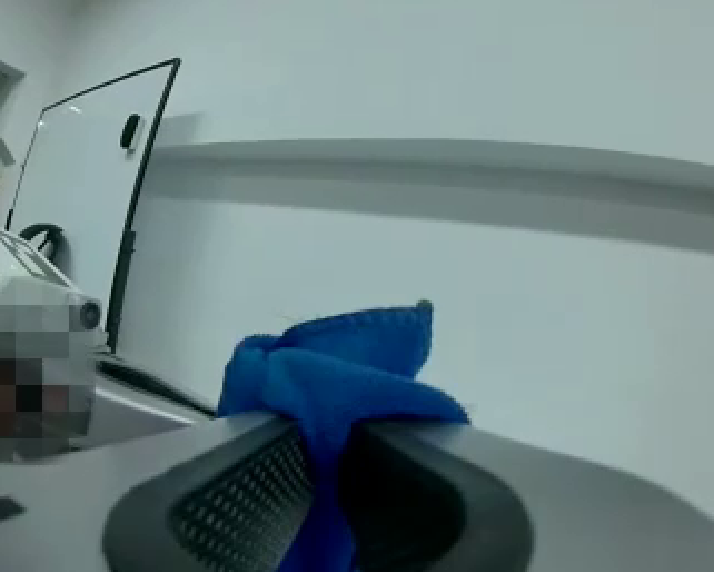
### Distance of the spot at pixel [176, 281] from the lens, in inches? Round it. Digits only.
45

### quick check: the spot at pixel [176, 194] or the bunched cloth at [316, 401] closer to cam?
bunched cloth at [316, 401]

